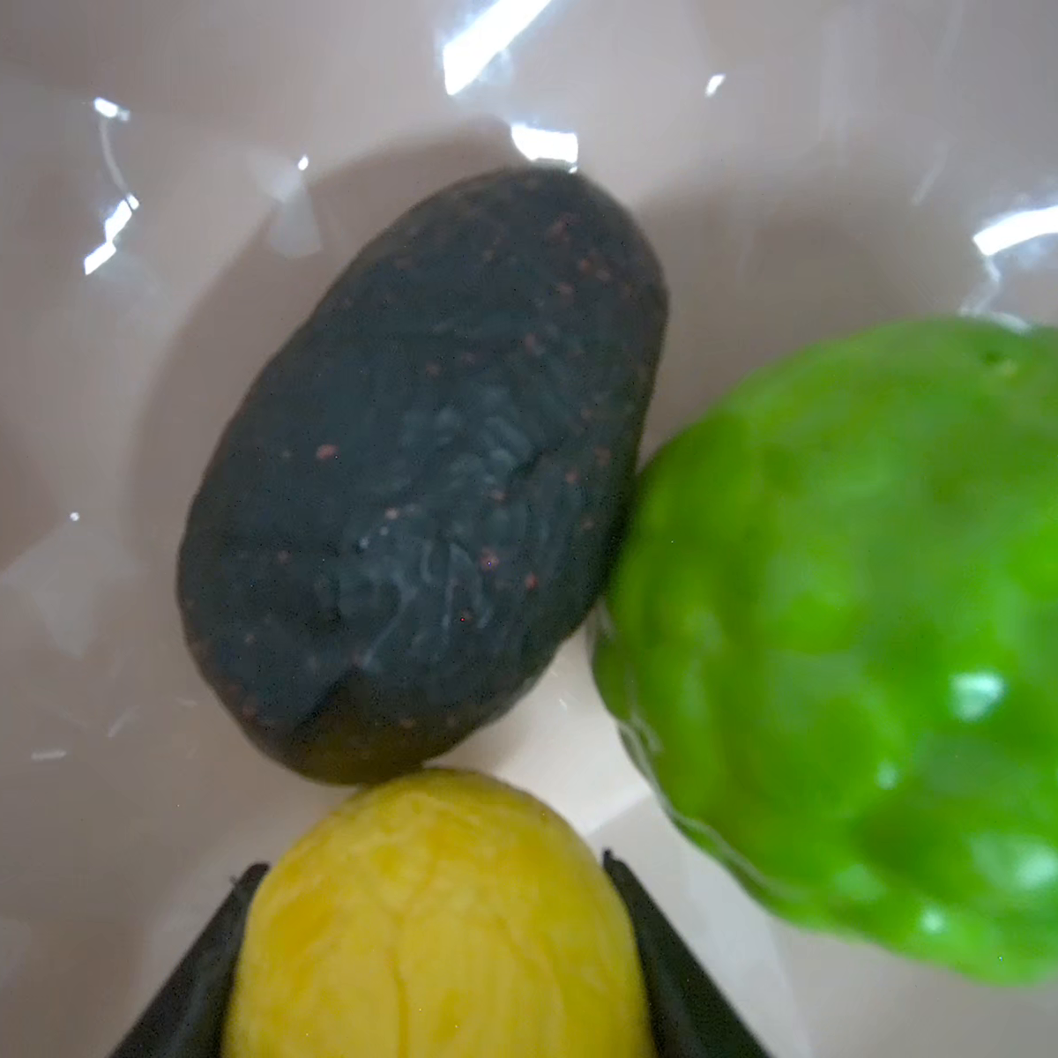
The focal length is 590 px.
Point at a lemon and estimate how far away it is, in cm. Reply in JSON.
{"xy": [433, 979], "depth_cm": 6.0}
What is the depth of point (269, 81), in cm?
8.9
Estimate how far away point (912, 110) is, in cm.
9.3
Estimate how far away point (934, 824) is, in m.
0.061
